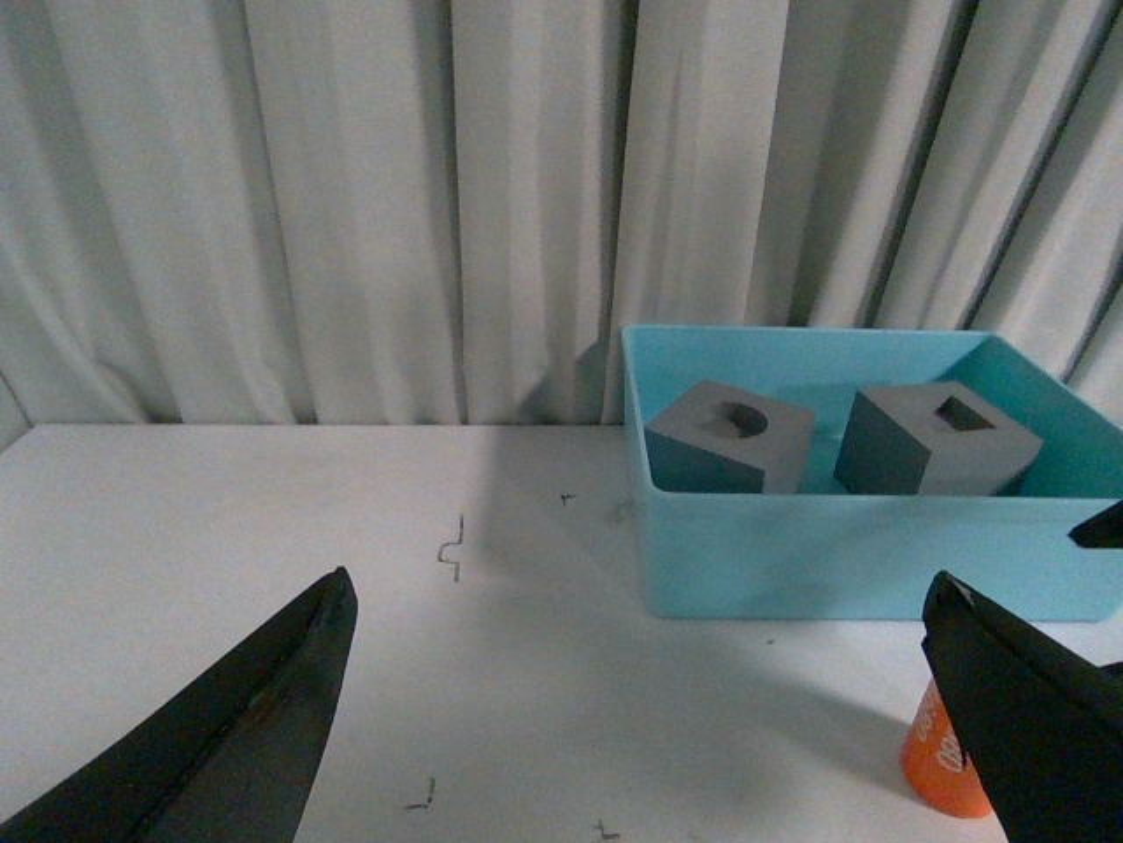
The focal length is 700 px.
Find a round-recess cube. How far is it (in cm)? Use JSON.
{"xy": [729, 439], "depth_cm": 45.8}
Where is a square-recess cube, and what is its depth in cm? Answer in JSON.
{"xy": [939, 439], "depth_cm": 46.5}
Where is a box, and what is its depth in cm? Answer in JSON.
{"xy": [843, 545], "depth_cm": 39.8}
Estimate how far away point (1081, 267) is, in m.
0.564
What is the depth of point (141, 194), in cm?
50.1
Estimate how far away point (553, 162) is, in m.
0.501
